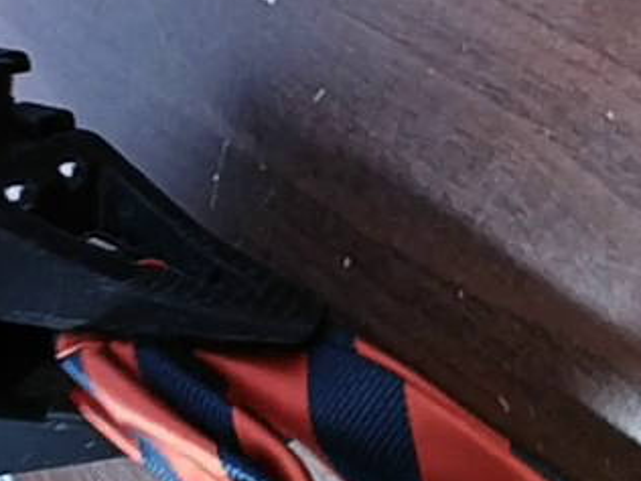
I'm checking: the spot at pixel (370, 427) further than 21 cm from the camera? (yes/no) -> no
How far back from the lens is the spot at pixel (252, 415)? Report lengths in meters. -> approximately 0.096 m
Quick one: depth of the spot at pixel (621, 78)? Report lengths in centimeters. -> approximately 9.1 cm
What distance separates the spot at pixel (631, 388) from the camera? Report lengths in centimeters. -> approximately 9.5 cm
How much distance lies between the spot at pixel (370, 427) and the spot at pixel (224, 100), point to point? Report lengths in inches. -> approximately 3.7 in
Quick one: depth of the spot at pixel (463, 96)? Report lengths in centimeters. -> approximately 11.2 cm
